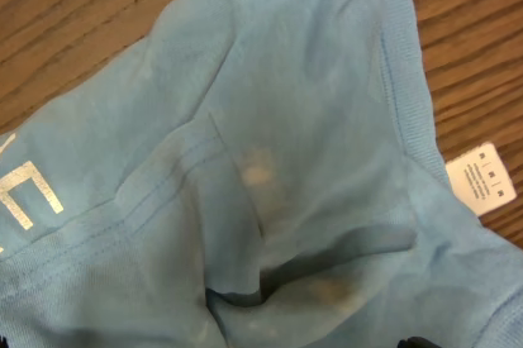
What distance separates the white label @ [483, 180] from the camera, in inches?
Measured from the camera, the white label @ [483, 180] is 6.7 in away.
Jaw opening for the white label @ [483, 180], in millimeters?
Side to side, the width of the white label @ [483, 180] is about 23 mm.
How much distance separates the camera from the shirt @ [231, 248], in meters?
The distance from the camera to the shirt @ [231, 248] is 0.159 m.
